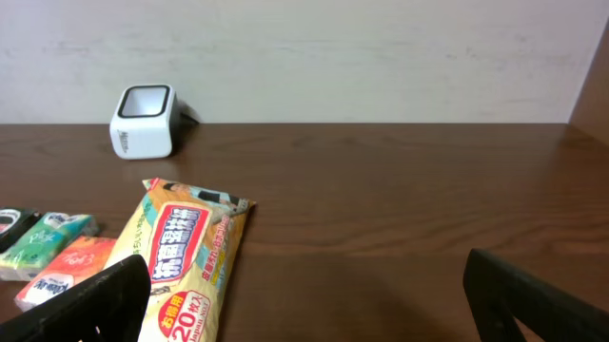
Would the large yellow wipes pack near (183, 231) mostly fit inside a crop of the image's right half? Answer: no
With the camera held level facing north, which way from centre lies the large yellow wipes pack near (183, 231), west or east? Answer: west
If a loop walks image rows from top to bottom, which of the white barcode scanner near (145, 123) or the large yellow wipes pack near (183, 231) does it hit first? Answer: the white barcode scanner
